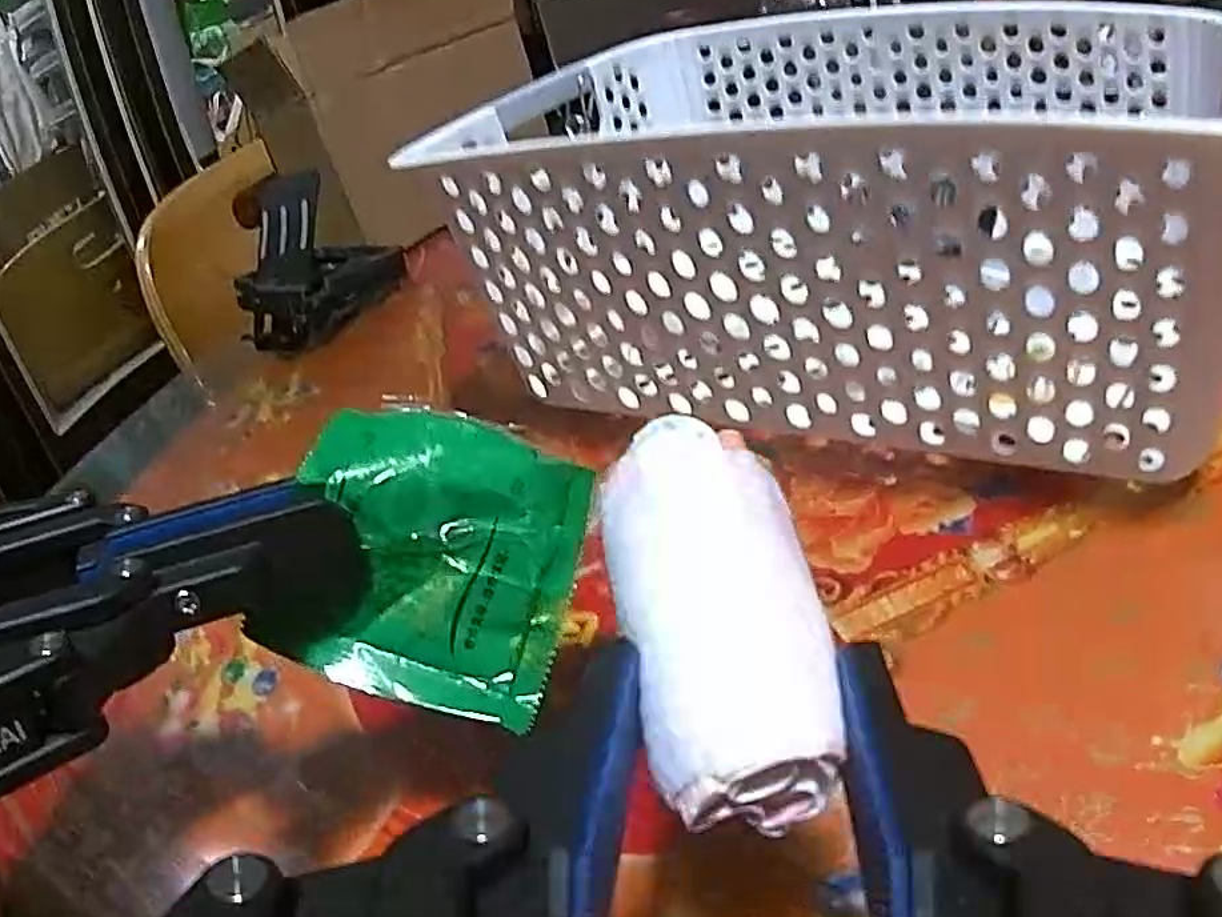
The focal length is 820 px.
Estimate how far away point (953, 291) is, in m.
0.214
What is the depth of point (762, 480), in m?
0.151
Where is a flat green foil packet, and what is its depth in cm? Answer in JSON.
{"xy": [465, 561], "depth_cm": 17.1}
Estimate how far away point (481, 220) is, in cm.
27.1
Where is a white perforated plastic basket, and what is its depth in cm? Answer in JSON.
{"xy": [878, 281], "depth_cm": 22.2}
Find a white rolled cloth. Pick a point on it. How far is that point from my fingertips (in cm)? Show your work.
Where the fingertips would meet: pixel (739, 676), depth: about 12.9 cm
White rolled cloth: pixel (725, 601), depth: about 12.3 cm
Ahead = object depth - fingertip depth = 12.3 - 12.9 = -0.6 cm
Right of the fingertips: about -0.2 cm
Down from the fingertips: about -1.4 cm
Distance = sqrt(ahead^2 + right^2 + down^2) = sqrt((-0.6)^2 + (-0.2)^2 + (-1.4)^2) = 1.5 cm
